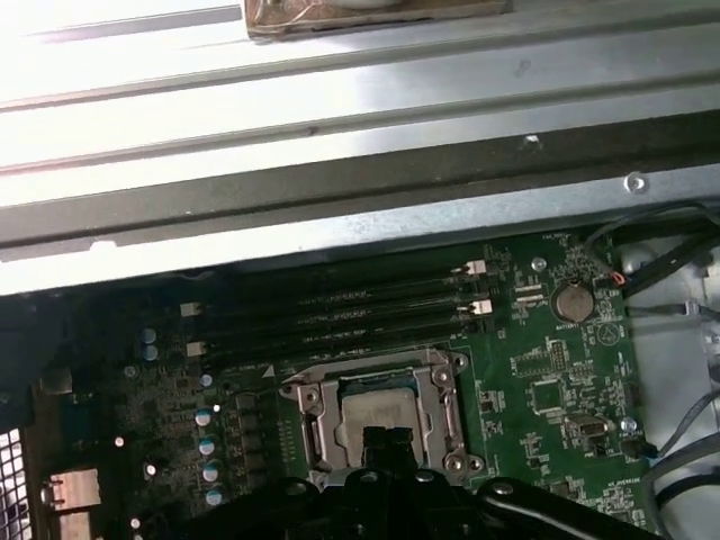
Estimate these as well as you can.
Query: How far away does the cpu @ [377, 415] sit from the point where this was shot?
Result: 23.2cm
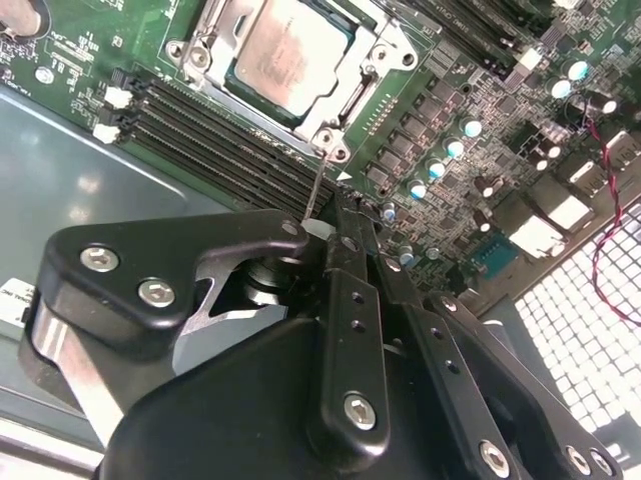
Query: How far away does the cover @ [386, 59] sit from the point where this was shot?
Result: 18.0cm
